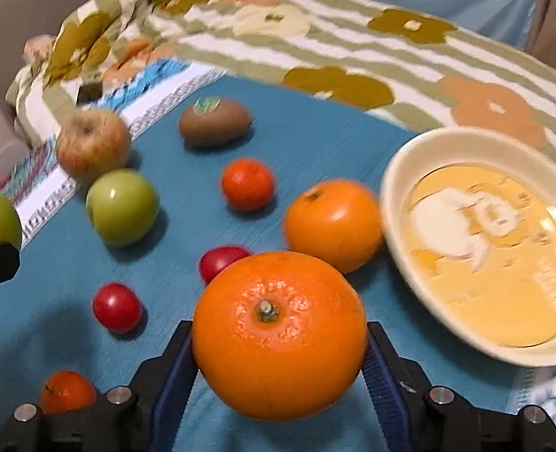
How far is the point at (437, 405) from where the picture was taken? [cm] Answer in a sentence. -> The z-distance from the camera to the point at (437, 405) is 6.4 cm.
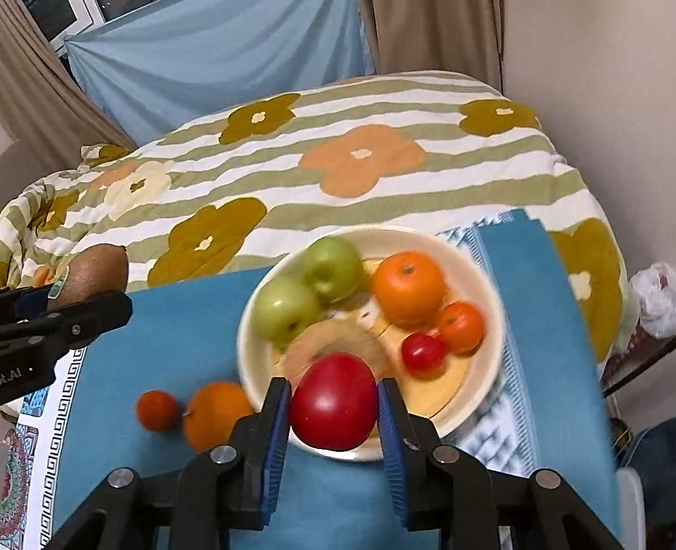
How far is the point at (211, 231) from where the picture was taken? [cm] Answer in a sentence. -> The z-distance from the camera to the point at (211, 231) is 72.1 cm.
